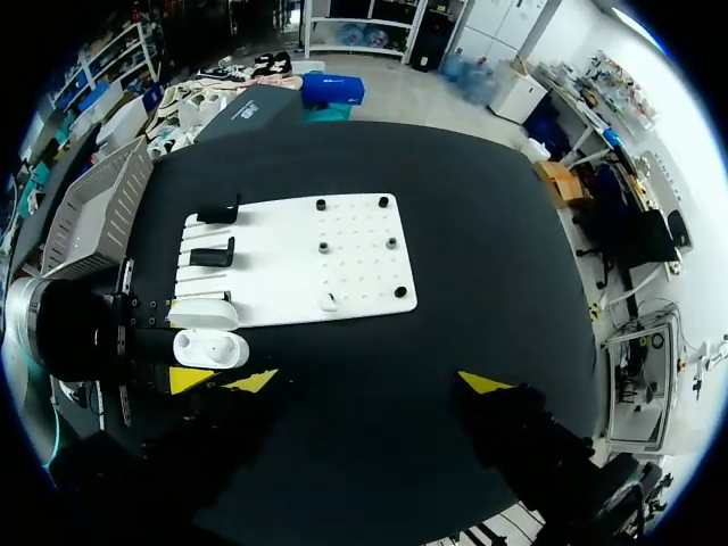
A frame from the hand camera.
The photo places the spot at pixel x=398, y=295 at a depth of 26.5 centimetres.
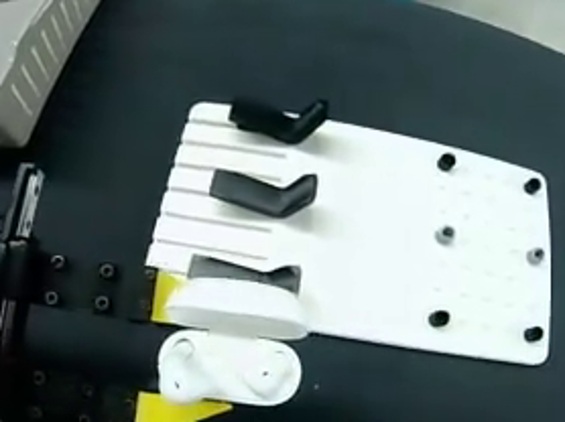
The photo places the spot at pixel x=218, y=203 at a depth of 29.7 centimetres.
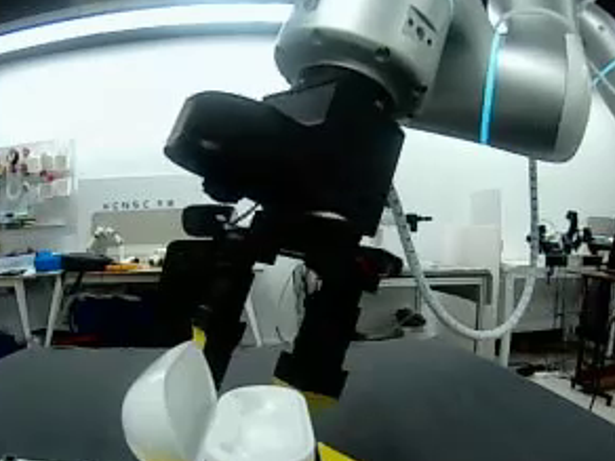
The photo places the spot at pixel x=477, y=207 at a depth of 293.8 centimetres.
